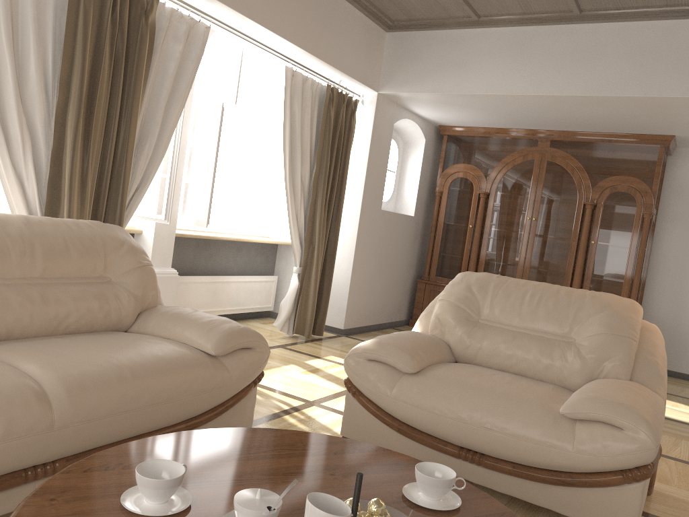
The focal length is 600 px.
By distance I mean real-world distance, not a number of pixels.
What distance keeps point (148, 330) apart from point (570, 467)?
1791 mm

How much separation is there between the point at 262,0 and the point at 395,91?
69.7 inches

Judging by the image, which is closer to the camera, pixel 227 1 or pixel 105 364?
pixel 105 364

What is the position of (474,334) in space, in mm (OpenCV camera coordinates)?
(642, 379, 2959)

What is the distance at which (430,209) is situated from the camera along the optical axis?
23.0ft

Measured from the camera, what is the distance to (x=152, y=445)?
5.22 ft

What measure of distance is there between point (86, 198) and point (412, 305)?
4481 millimetres

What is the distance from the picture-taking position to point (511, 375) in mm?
2729

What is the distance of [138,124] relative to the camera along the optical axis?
11.5 ft

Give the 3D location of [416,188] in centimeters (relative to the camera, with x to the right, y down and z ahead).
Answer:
(80, -78, 664)

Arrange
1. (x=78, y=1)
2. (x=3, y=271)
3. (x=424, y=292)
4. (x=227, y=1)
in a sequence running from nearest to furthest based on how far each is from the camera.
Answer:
(x=3, y=271)
(x=78, y=1)
(x=227, y=1)
(x=424, y=292)

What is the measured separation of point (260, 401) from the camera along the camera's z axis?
3.35 metres

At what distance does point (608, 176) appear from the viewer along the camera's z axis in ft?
19.2

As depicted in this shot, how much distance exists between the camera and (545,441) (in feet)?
7.38

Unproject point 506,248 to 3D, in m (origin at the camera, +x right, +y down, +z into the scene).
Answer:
(1.73, -0.11, 6.34)

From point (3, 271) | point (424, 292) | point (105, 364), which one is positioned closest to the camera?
point (105, 364)

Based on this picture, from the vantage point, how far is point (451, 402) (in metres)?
2.45

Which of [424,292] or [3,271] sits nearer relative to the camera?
[3,271]

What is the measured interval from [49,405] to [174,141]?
258 cm

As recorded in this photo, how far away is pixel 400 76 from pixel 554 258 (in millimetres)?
2415

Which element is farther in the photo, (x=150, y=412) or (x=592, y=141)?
(x=592, y=141)

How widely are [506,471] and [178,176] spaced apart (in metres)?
3.07

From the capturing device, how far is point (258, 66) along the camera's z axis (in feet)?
17.1
